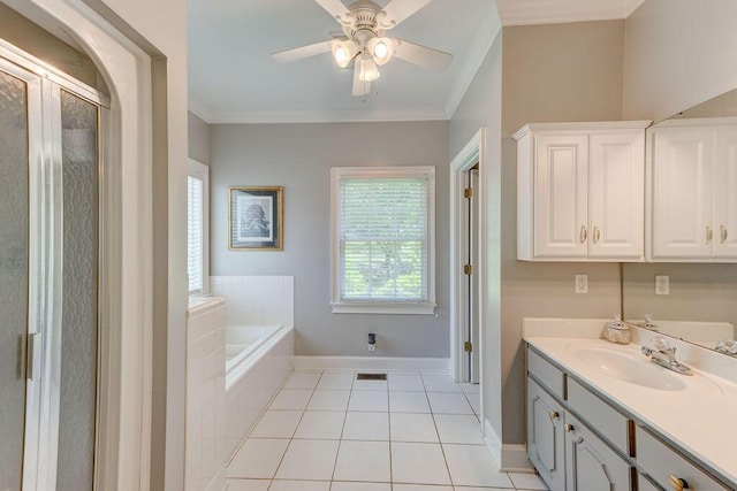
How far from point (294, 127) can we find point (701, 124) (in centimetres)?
308

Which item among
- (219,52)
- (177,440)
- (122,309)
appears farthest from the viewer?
(219,52)

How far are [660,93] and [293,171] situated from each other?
2884 millimetres

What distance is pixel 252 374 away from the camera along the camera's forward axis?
7.52 feet

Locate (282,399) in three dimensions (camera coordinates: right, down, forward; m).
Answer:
(-0.74, 1.32, 2.69)

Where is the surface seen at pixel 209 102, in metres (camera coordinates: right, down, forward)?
(-1.59, -1.42, 3.13)

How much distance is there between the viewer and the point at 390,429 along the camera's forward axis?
2.26 metres

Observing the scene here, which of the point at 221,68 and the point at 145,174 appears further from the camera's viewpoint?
the point at 221,68

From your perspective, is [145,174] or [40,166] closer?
[40,166]

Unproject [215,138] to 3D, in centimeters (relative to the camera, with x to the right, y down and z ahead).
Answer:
(-164, -115, 338)

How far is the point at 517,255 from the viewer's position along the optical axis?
1877mm

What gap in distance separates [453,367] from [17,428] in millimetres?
3004

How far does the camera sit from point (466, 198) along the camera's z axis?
3.04 m

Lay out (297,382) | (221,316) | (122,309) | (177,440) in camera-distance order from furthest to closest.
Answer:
1. (297,382)
2. (221,316)
3. (177,440)
4. (122,309)

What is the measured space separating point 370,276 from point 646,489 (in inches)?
98.8

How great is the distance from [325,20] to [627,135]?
1.88 metres

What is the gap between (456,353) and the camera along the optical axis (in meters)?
3.11

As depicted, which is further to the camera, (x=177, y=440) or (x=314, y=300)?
(x=314, y=300)

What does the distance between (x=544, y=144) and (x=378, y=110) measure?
1.93 metres

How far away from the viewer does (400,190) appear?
331cm

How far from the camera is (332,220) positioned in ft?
10.9

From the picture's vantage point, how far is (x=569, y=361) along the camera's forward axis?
1.50 meters

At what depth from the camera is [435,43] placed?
223 centimetres
